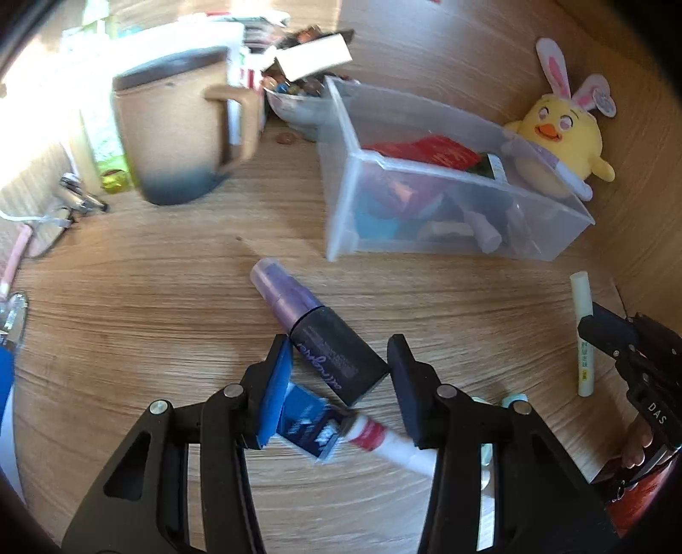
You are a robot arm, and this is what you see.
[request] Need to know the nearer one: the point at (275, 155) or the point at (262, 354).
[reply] The point at (262, 354) is in front.
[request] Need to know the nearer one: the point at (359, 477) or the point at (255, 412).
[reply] The point at (255, 412) is in front.
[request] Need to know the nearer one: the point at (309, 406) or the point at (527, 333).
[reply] The point at (309, 406) is in front.
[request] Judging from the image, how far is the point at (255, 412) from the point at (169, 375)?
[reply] Just about 7.8 cm.
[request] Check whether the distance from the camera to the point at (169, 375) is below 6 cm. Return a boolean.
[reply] false
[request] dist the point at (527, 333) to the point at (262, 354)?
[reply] Somewhere around 19.3 cm.
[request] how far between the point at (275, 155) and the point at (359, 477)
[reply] Around 26.7 cm, point to point.
